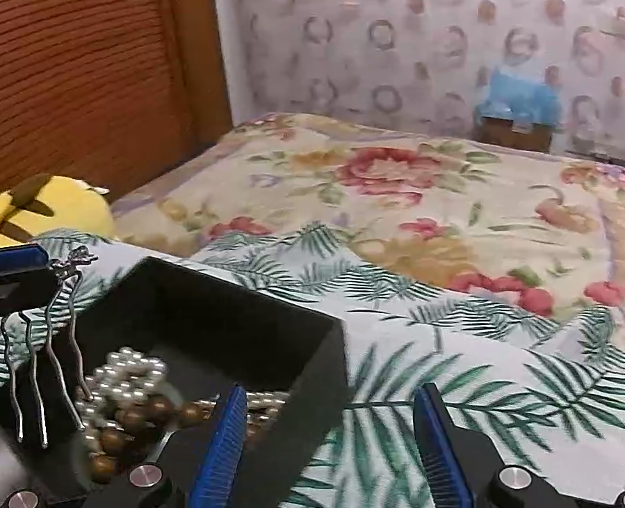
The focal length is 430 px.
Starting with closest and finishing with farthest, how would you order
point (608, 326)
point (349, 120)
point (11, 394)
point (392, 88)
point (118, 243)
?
1. point (11, 394)
2. point (118, 243)
3. point (608, 326)
4. point (392, 88)
5. point (349, 120)

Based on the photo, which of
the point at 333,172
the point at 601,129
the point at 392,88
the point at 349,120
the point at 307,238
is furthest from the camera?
the point at 349,120

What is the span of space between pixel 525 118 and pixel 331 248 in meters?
1.320

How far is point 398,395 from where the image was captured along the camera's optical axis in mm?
202

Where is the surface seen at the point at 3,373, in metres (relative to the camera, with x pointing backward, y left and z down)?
(-0.244, 0.227, 0.081)

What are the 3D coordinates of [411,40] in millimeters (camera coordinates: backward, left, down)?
(-1750, -437, -984)

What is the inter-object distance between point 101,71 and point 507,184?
1089mm

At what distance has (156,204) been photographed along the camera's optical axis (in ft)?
3.034

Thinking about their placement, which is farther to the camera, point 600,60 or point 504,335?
point 600,60

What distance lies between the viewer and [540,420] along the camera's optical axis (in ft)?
0.571

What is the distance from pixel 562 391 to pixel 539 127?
166.5 cm

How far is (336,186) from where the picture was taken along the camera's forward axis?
104.1 cm

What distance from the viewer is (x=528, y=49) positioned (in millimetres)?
1550

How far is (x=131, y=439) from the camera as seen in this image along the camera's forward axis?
0.177 m

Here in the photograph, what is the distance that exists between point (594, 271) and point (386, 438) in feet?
2.293

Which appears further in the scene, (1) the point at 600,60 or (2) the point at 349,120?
(2) the point at 349,120

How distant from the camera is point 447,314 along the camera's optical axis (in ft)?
1.991

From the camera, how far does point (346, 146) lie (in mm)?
1239

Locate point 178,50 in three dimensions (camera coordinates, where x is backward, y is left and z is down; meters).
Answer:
(-1.198, 0.424, -0.645)

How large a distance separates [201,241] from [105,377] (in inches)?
27.41

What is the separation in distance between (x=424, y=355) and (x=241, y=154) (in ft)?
3.487

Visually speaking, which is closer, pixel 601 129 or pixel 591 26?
pixel 591 26

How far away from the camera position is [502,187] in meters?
0.976
